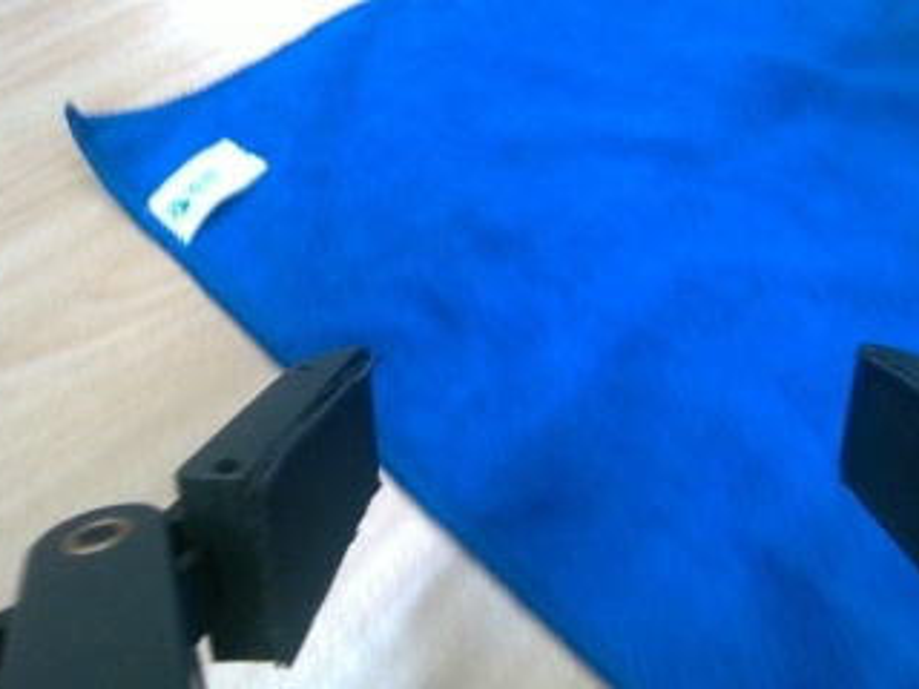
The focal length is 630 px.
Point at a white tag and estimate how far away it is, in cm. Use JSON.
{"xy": [222, 167], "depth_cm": 20.2}
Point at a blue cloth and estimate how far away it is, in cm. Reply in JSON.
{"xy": [613, 202], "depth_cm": 20.1}
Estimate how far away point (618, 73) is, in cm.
23.3
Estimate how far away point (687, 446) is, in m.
0.16
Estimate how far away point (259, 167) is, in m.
0.20
